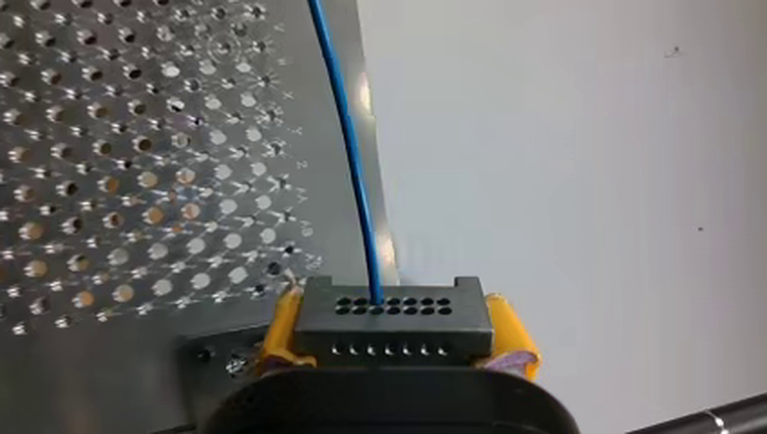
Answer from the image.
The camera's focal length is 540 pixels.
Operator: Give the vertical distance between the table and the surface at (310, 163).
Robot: About 30 mm.
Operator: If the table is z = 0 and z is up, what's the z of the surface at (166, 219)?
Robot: About 32 mm.
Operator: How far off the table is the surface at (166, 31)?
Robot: About 28 mm.
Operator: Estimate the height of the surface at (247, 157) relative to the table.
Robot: About 31 mm.
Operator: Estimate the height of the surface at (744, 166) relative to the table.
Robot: About 0 mm.
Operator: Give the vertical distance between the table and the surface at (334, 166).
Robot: About 30 mm.
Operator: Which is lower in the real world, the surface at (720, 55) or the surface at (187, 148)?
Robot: The surface at (720, 55).
